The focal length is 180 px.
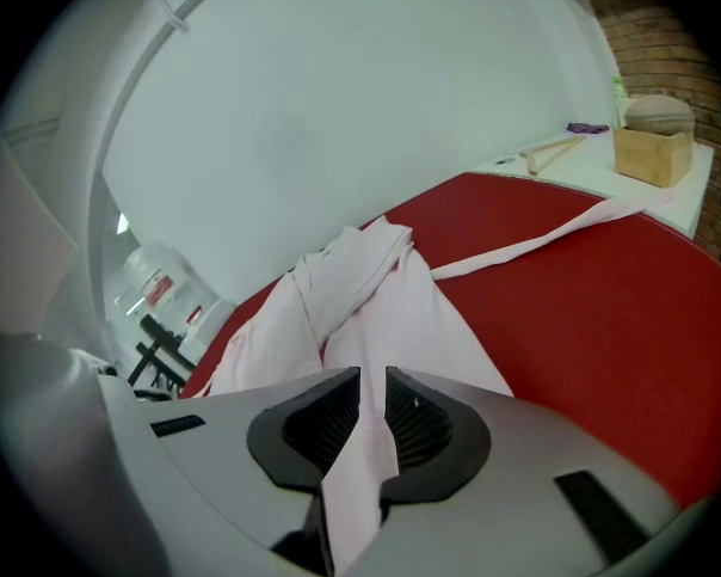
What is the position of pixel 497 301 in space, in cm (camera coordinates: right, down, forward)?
(12.8, 1.3, 14.4)

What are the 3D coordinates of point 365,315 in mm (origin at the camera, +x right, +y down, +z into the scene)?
(7, 35, 225)

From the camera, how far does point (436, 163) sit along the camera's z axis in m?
0.493

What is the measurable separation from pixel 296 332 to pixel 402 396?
0.773 ft

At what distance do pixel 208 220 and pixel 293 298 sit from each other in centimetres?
62.3

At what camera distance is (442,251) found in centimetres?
25.0

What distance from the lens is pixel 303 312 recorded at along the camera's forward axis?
1.054ft

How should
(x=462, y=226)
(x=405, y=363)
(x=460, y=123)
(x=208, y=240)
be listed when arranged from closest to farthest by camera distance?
(x=405, y=363) → (x=462, y=226) → (x=460, y=123) → (x=208, y=240)

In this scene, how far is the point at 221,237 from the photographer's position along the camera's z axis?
2.201 feet

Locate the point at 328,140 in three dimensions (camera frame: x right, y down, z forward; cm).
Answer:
(-10.8, -47.3, 47.5)

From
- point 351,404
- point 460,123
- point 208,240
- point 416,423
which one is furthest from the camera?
point 208,240

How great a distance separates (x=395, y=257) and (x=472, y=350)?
17.9cm

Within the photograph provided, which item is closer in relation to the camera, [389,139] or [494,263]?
[494,263]

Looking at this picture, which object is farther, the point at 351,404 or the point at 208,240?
the point at 208,240

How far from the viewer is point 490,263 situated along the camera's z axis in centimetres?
17.5

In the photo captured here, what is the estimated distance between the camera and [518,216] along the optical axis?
7.94 inches

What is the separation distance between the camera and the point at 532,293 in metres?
0.124

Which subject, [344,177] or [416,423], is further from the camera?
[344,177]

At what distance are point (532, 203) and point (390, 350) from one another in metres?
0.316

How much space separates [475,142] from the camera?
0.436 meters

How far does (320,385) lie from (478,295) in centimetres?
16.3

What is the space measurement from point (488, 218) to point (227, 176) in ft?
2.730

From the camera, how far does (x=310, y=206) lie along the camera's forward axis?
598 millimetres
